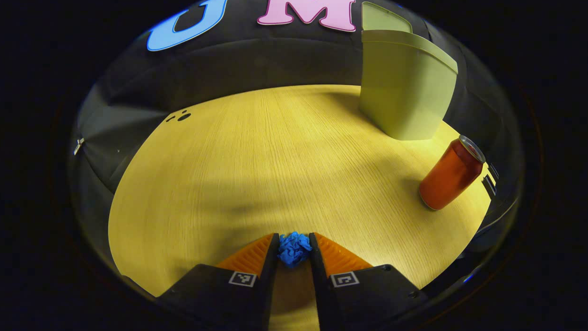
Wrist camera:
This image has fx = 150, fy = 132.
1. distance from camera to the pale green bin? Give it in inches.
7.6 inches
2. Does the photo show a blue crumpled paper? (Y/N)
Y
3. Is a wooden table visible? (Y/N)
Y
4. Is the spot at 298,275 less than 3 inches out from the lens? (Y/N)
N
